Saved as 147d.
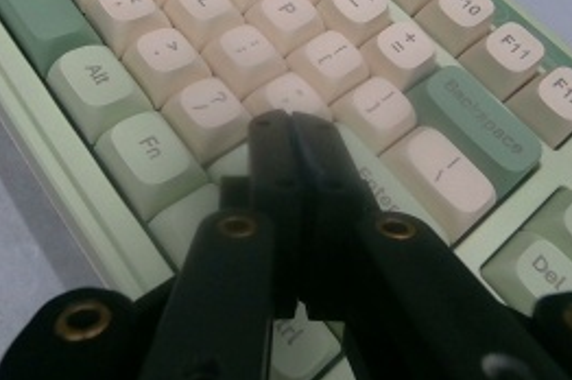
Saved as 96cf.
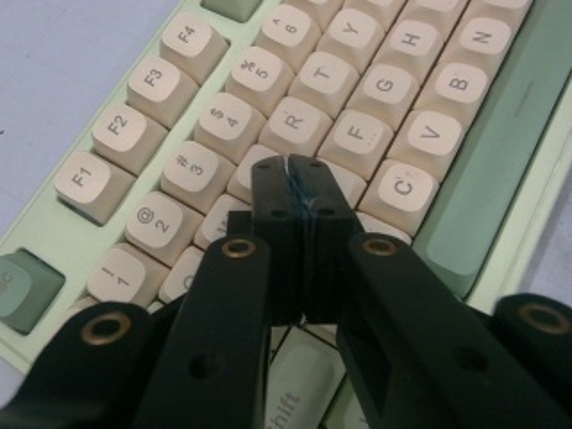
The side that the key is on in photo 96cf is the left.
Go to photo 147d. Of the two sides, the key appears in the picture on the left.
